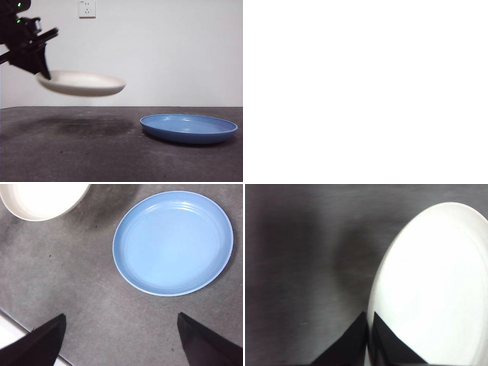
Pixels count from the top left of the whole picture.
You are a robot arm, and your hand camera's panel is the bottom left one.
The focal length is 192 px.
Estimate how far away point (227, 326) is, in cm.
28.5
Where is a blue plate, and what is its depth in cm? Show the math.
Pixel: (173, 243)
Opposite edges: (112, 243), (233, 243)
Span in the image = 233 - 112 = 121 px
True span ≈ 19.9 cm
Depth = focal length * true span / span in the image = 192 * 19.9 / 121 = 31.6 cm
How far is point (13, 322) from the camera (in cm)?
40.1
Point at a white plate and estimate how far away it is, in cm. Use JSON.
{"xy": [45, 193], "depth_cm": 38.1}
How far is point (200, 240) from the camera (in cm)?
33.5
